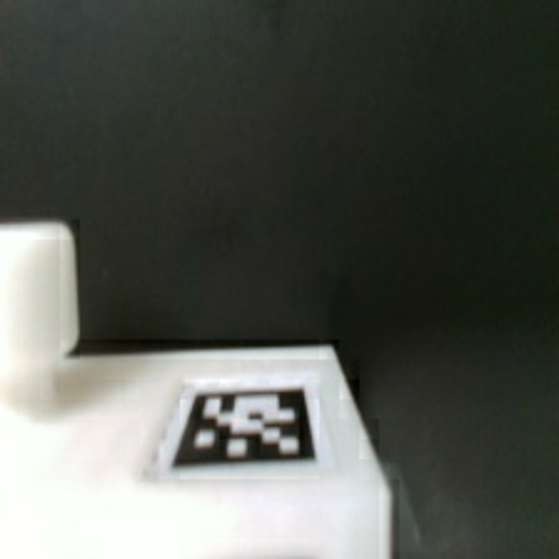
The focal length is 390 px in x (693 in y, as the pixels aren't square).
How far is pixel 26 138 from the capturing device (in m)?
0.09

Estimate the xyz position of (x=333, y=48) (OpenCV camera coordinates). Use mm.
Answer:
(11, -28, 88)

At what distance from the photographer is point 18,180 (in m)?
0.09

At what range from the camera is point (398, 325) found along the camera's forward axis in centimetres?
9.4

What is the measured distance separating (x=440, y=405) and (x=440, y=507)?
15 mm

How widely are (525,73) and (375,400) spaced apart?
54 millimetres

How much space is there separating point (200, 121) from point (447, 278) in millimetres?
61

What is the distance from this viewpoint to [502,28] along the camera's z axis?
8.9 cm

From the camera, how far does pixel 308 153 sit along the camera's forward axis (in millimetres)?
90

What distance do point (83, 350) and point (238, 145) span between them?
45 millimetres

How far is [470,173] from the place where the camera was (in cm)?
9.1

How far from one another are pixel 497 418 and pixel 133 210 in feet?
0.30

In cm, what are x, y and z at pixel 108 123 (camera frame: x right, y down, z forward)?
(-3.9, -1.9, 8.7)

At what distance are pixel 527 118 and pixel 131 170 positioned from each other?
0.09 meters

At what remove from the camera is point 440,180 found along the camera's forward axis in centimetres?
9.1

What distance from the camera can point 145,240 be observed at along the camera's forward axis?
0.09 meters

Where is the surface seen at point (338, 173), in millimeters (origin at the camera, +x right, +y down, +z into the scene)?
(13, -13, 90)

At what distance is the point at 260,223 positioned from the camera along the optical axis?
91mm
